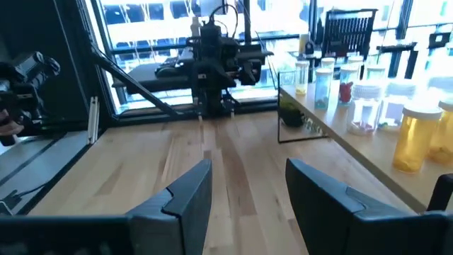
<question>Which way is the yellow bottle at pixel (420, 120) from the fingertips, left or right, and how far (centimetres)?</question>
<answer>14.9cm right.</answer>
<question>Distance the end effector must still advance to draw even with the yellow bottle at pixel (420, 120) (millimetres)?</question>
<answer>Approximately 86mm.</answer>
